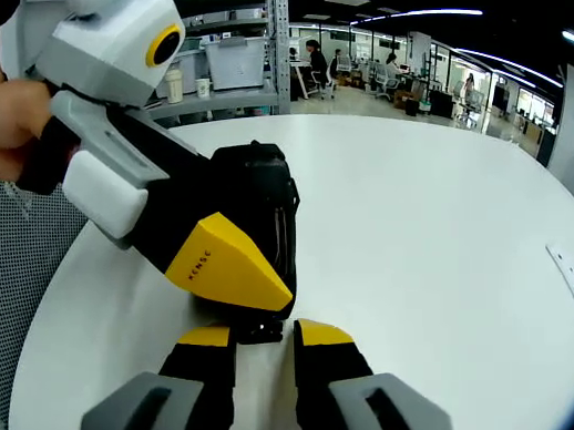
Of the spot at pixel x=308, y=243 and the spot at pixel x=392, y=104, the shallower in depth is the spot at pixel x=308, y=243.
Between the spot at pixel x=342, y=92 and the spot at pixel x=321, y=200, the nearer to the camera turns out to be the spot at pixel x=321, y=200.
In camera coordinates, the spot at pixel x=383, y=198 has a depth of 23.2 cm.
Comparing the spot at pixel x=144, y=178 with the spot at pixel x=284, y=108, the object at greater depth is the spot at pixel x=284, y=108.
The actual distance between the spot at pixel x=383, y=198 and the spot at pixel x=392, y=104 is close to 478.6 cm.
